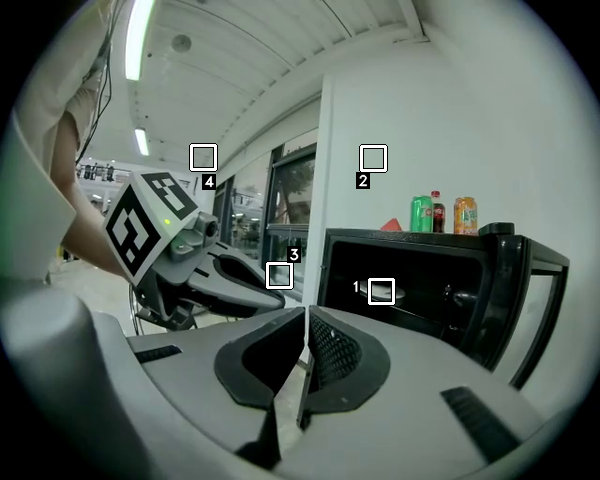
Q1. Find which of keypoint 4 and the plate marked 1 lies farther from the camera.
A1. Keypoint 4

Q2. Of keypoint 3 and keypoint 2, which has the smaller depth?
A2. Keypoint 2

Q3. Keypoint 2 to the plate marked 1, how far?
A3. 0.7 m

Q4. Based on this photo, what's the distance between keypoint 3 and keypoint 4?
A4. 3.7 m

